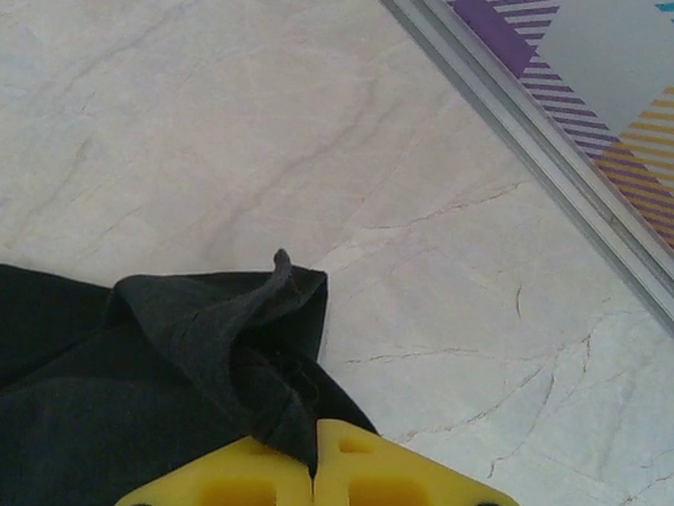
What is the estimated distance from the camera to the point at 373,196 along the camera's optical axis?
0.342 m

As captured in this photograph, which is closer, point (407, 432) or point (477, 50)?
point (407, 432)

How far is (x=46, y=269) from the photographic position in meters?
0.328

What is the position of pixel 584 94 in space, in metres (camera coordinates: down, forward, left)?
(-0.112, 0.372, -0.175)

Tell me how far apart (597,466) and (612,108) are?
0.757ft

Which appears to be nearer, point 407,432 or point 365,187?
point 407,432

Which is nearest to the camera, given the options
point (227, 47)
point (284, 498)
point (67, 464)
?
point (284, 498)

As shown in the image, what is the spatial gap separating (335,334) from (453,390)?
0.250ft

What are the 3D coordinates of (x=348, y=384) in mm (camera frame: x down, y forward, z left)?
(78, 306, -7)

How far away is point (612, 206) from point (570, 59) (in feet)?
0.358

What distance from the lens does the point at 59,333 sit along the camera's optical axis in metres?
0.305

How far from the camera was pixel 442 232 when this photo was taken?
33.4 cm

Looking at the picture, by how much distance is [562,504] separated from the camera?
0.938ft

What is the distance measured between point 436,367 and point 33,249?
0.274m

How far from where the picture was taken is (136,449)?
258mm

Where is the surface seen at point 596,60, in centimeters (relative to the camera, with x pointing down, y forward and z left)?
(-12.7, 34.8, -17.1)

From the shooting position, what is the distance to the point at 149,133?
35.7 cm

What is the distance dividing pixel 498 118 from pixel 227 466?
1.108ft

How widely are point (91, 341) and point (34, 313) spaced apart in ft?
0.163

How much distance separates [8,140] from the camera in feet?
1.172

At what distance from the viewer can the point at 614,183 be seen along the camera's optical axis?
0.391m

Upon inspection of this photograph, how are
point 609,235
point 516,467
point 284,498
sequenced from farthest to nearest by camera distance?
1. point 609,235
2. point 516,467
3. point 284,498

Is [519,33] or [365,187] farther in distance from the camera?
[519,33]
